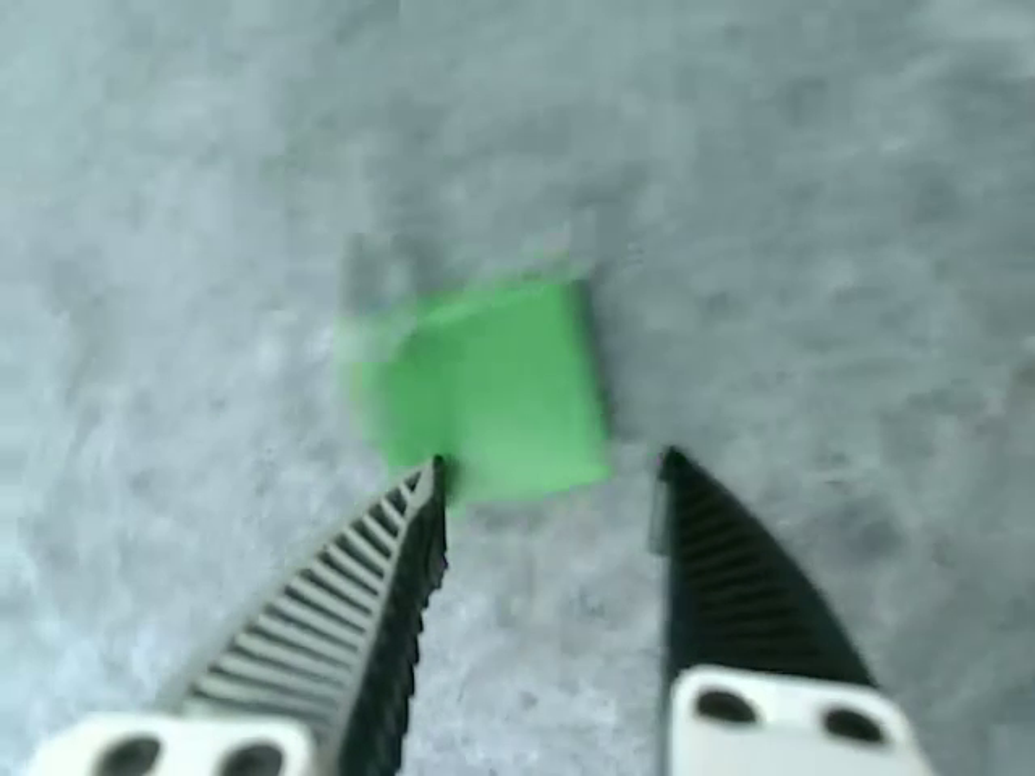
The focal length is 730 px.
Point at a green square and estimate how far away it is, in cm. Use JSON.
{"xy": [487, 390], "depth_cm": 11.8}
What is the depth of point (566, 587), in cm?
13.9
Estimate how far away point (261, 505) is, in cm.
12.8
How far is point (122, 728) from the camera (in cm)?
7.1
